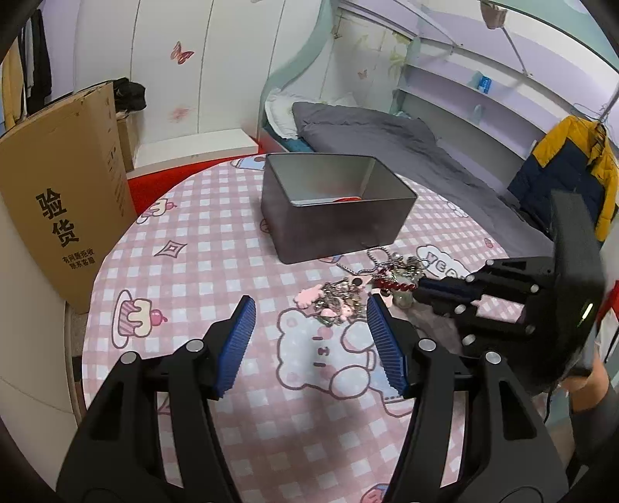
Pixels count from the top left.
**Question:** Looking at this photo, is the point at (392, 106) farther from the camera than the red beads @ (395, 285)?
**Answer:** yes

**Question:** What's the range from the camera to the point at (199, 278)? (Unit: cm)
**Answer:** I'd say 18.9 cm.

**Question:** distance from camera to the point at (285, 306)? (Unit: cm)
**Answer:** 18.8 cm.

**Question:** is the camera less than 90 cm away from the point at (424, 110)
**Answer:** no

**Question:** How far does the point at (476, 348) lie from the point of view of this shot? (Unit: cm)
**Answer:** 12.1 cm or so.

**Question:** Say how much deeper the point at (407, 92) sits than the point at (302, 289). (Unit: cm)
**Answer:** It's 134.5 cm deeper.

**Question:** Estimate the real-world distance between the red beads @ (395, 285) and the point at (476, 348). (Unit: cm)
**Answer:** 9.6 cm or so.

